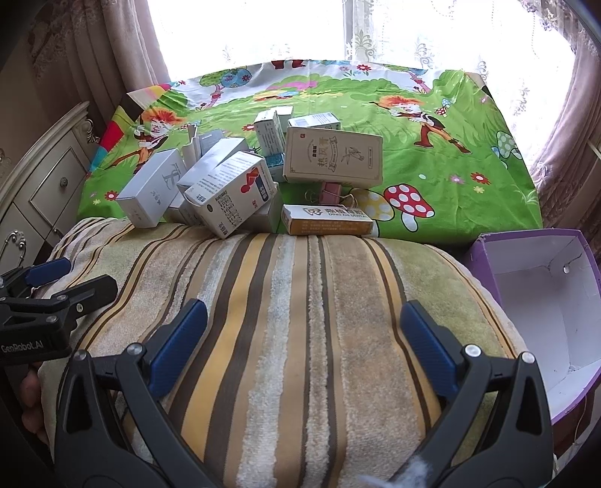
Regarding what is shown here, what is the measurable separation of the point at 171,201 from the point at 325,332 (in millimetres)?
207

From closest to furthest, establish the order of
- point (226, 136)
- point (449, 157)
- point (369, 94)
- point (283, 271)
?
point (283, 271) < point (449, 157) < point (226, 136) < point (369, 94)

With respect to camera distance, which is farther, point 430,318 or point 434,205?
point 434,205

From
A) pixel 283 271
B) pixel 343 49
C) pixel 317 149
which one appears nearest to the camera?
pixel 283 271

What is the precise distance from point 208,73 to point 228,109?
0.28m

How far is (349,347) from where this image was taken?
9.0 cm

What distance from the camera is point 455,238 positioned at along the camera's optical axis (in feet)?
0.71

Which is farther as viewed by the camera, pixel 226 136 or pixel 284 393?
pixel 226 136

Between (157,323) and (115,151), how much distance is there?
500mm

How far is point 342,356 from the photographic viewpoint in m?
0.09

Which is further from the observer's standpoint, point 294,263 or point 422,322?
point 294,263

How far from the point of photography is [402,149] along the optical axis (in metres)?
0.32

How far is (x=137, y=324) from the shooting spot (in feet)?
0.32

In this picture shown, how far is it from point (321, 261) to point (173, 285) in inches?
3.76

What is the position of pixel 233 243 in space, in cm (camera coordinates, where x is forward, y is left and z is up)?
(17.0, 5.4, -0.8)

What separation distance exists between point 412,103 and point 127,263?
1.976 ft

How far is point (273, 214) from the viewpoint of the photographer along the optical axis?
220mm

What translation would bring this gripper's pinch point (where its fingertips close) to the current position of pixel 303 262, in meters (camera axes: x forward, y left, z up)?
(0.013, 0.002, 0.018)

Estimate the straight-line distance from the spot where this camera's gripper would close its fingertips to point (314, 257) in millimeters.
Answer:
28

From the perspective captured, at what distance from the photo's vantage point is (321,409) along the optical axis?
0.07 meters

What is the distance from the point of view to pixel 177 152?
218 millimetres

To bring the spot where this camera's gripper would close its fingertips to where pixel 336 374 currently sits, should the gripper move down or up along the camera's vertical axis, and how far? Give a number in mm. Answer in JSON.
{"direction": "down", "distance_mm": 19}

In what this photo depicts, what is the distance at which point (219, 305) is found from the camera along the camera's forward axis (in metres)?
0.11

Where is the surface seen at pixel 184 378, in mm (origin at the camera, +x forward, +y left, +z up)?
(72, 49, -60)

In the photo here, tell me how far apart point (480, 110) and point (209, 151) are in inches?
19.39

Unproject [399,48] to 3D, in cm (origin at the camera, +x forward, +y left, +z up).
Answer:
(51.1, -29.9, 58.3)

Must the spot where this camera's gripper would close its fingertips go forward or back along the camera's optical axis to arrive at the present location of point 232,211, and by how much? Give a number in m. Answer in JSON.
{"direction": "forward", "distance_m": 0.054}
